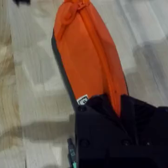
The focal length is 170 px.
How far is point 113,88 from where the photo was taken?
19.8 centimetres

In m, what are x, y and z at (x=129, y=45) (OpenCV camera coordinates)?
(0.083, -0.070, 0.318)

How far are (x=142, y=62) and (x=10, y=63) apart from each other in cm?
23.3

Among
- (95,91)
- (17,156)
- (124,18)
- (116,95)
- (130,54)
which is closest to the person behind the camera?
(116,95)

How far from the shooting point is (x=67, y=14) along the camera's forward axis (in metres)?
0.233

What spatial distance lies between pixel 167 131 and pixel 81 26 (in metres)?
0.162

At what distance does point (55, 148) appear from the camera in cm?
25.0

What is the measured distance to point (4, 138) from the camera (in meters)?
0.251

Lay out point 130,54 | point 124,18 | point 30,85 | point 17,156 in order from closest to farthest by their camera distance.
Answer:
point 17,156 → point 30,85 → point 130,54 → point 124,18

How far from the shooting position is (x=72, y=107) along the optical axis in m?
0.272

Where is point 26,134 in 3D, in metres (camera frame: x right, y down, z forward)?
(-0.088, 0.078, 0.254)

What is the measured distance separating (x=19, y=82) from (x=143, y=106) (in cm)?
20.9

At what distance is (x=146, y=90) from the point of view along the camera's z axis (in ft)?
0.945

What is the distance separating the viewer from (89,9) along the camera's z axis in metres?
0.227

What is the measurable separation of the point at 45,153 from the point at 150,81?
205 mm

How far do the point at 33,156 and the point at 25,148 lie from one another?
1.7cm

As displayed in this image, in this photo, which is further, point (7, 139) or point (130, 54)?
point (130, 54)

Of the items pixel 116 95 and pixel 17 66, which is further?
pixel 17 66

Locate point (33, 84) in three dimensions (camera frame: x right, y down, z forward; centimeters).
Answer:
(-8.6, 0.1, 28.3)

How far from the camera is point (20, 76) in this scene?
0.942ft

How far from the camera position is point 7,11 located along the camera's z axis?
1.098 feet

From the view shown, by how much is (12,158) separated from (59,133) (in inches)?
3.00
